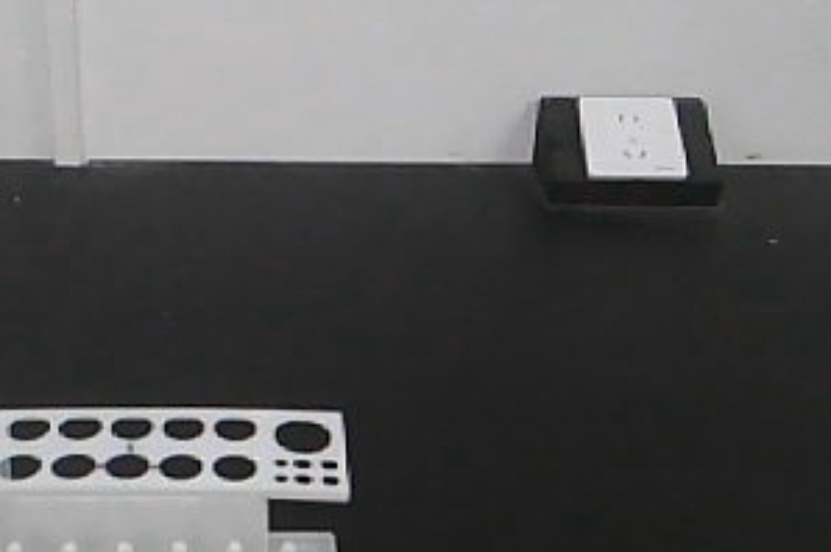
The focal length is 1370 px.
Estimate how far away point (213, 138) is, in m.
1.251
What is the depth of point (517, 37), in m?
1.196
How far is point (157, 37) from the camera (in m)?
1.207
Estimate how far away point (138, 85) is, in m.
1.228
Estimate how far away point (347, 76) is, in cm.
121.7
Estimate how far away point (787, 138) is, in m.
1.242
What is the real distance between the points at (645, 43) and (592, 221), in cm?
16.8
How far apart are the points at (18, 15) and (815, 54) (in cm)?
70.3
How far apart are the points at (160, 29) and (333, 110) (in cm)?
17.1
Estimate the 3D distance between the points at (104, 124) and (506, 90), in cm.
36.1
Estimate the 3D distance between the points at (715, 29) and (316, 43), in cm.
34.7
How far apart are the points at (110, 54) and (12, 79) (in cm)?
9.1
